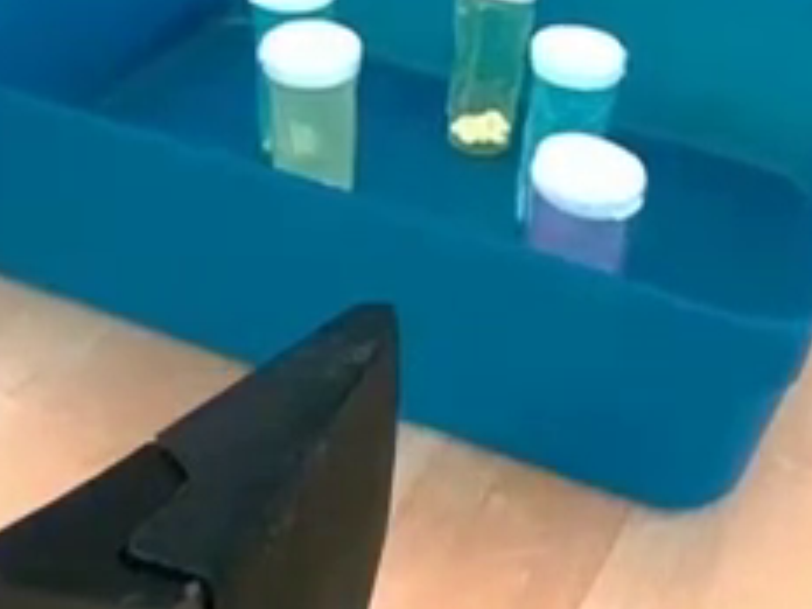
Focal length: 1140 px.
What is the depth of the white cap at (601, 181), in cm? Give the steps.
Physical size: about 2.8 cm
Edge pixels: (532, 158), (642, 195)
Apparent size = sqrt((642 - 532)^2 + (195 - 158)^2) = 116 px
Distance = focal length * physical size / apparent size = 1140 * 2.8 / 116 = 27.5 cm
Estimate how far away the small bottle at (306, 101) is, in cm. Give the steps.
Physical size: about 2.3 cm
Edge pixels: (270, 99), (354, 105)
Apparent size = sqrt((354 - 270)^2 + (105 - 99)^2) = 84 px
Distance = focal length * physical size / apparent size = 1140 * 2.3 / 84 = 31.2 cm
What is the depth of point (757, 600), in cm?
24.8
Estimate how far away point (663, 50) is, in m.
0.398
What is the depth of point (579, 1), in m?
0.401
